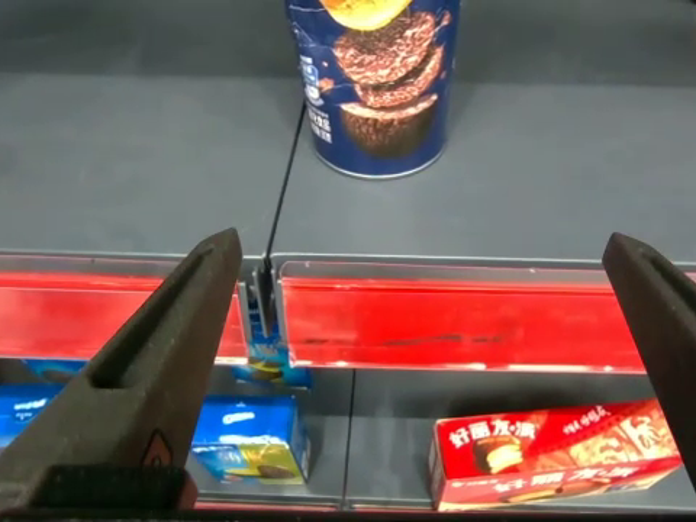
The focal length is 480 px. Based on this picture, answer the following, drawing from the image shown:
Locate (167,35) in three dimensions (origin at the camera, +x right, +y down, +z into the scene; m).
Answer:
(-0.120, -0.151, 0.327)

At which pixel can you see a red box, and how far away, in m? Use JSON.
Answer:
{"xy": [554, 450], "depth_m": 0.429}

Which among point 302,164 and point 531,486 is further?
point 531,486

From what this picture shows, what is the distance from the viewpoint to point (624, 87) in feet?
0.831

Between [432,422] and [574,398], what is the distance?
0.557ft

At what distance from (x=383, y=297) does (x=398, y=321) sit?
0.040 feet

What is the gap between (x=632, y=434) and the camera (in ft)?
1.409

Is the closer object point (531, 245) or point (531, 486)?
point (531, 245)

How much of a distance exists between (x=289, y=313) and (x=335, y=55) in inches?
4.06

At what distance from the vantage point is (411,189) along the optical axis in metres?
0.216

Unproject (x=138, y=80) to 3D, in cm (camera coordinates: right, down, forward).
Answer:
(-12.3, -10.7, 29.2)

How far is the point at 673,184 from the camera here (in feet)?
0.671

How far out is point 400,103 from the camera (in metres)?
0.195

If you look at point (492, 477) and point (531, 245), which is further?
point (492, 477)

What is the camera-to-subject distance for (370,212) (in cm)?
20.9

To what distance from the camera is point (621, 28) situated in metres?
0.293

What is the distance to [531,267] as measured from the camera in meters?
0.183

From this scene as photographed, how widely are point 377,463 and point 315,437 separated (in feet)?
0.262

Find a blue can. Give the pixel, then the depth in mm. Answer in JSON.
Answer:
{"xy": [371, 87], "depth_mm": 190}
